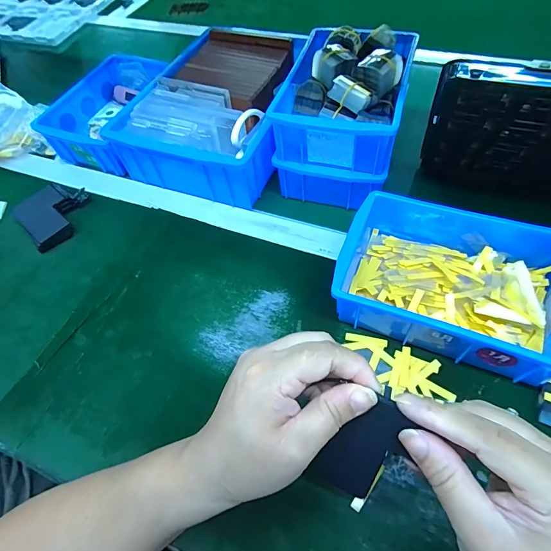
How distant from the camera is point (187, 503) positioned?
0.196m

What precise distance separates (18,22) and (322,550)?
1.205m

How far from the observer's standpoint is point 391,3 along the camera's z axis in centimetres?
78.3

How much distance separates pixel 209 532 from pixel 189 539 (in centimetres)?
1.6

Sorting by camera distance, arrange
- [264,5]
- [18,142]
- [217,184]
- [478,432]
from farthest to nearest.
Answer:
[264,5] > [18,142] > [217,184] > [478,432]

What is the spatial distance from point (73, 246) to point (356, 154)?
36.1 cm

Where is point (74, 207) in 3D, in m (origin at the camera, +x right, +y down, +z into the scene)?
(-0.274, -0.093, 0.487)

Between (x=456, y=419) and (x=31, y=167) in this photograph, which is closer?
(x=456, y=419)

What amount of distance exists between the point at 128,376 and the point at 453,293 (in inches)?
12.72

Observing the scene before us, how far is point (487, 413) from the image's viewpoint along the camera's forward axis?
0.181 m

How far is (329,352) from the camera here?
0.192 m

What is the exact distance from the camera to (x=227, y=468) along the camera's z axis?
0.595 ft

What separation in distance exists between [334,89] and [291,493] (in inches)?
14.89

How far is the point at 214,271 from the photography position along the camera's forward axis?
1.355 feet

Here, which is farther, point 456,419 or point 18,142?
point 18,142

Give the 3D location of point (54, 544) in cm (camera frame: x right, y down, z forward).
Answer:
(-13.8, 16.8, 22.3)

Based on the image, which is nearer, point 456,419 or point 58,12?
point 456,419

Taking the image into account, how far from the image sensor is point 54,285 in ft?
1.377

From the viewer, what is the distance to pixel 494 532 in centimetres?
15.8

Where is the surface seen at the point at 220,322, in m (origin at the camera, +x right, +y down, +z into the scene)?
(-0.058, 0.049, 0.375)

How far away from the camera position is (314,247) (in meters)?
0.419

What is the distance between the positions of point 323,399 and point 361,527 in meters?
0.147

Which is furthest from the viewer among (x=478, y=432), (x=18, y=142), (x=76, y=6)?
(x=76, y=6)
